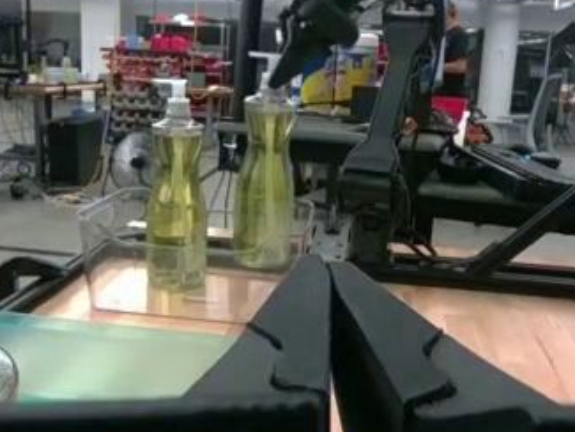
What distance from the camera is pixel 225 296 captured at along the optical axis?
0.541m

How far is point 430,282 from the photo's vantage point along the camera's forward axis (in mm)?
758

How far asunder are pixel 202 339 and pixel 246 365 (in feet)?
1.360

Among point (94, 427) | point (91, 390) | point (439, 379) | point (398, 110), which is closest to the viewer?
point (94, 427)

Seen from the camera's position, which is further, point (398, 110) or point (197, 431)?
point (398, 110)

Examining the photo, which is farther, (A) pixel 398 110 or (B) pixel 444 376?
(A) pixel 398 110

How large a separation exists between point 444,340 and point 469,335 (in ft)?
1.898

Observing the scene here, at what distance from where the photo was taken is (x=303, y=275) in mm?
97

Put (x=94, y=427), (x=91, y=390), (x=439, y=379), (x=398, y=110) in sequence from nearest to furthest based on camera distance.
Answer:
(x=94, y=427) < (x=439, y=379) < (x=91, y=390) < (x=398, y=110)

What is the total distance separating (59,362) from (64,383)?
0.030m

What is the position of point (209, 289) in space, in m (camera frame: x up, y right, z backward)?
(-0.071, -0.076, -0.560)

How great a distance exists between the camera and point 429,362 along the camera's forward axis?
6.8 centimetres

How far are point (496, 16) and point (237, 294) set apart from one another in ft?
14.605

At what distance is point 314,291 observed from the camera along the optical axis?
90 millimetres

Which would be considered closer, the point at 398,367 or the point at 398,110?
the point at 398,367

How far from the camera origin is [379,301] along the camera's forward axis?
8.6 cm

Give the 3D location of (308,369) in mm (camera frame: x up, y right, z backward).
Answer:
(-17, 2, -67)

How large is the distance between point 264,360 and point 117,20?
5.107 metres

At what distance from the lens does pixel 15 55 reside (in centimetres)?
376.6

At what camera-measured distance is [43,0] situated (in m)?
4.635

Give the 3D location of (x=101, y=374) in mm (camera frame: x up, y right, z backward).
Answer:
(-116, -137, -425)

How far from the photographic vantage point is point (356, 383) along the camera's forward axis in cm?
8.3

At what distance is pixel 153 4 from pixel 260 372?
16.469 ft
